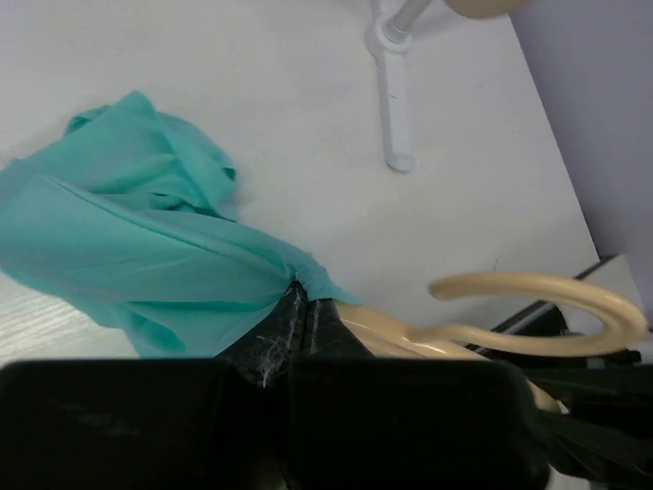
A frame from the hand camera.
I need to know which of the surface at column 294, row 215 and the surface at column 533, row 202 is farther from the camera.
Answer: The surface at column 533, row 202
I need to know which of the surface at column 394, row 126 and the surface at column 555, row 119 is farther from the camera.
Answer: The surface at column 555, row 119
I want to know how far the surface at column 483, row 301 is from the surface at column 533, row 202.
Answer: 18.9 cm
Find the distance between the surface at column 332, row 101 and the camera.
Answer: 50.5 cm
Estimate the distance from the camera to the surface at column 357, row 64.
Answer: 52.7 cm
